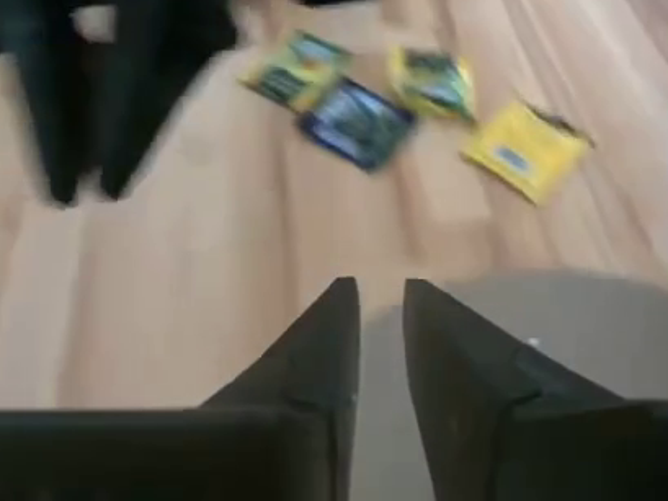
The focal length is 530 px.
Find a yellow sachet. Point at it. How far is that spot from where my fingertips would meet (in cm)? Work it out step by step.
Where the fingertips would meet: pixel (386, 300), depth ~ 10.9 cm
Yellow sachet: pixel (526, 147), depth ~ 38.2 cm
Ahead = object depth - fingertip depth = 38.2 - 10.9 = 27.3 cm
Right of the fingertips ~ 12.8 cm
Down from the fingertips ~ -6.4 cm
Distance = sqrt(ahead**2 + right**2 + down**2) = sqrt(27.3**2 + 12.8**2 + (-6.4)**2) = 30.8 cm
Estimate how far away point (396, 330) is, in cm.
31.2
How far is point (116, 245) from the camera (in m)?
0.348
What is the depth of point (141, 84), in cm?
15.6
